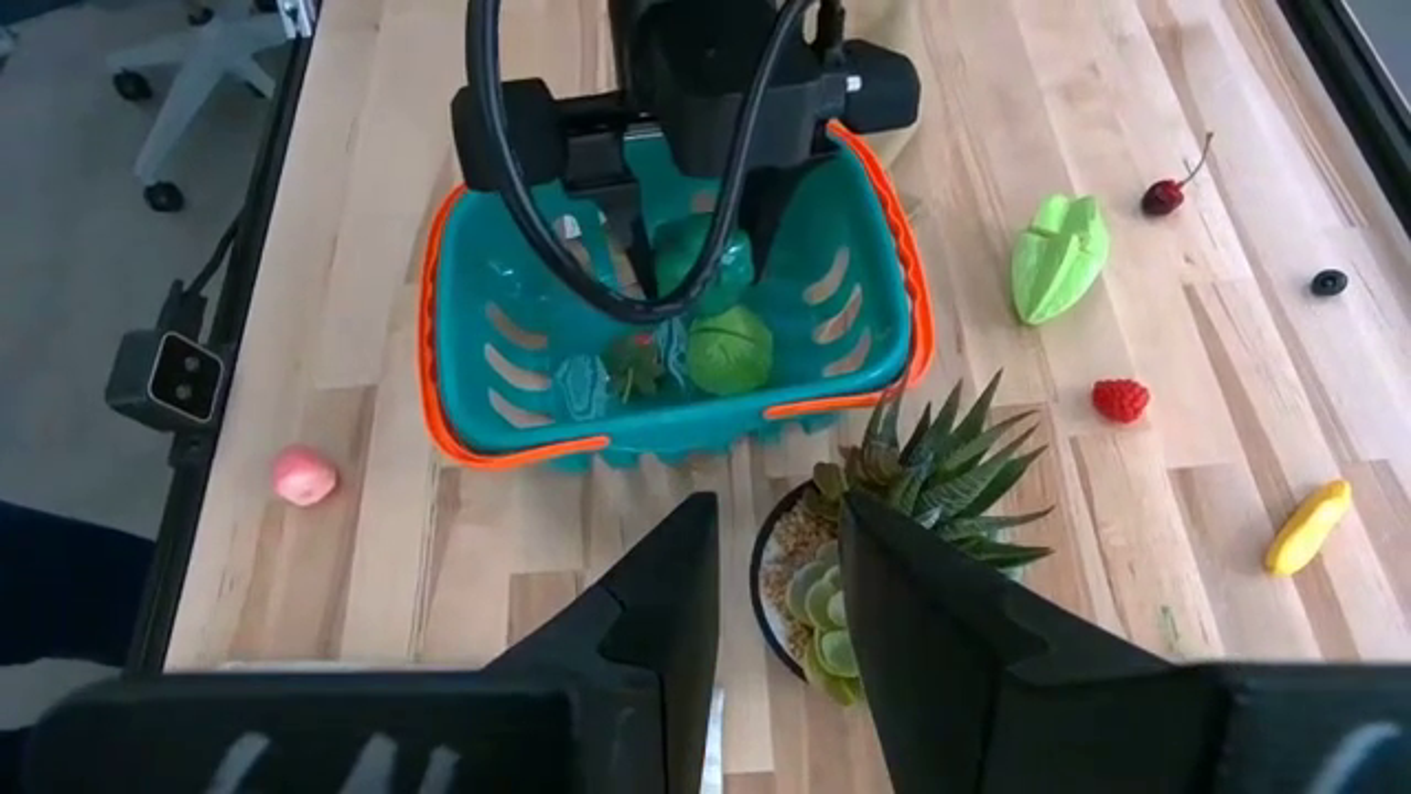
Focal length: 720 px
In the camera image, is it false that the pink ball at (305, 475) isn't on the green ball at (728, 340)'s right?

no

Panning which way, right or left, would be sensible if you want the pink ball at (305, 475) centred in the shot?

left

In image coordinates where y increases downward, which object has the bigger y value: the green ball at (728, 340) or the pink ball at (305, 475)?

the pink ball

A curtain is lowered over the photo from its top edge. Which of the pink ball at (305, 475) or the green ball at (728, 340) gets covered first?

the green ball

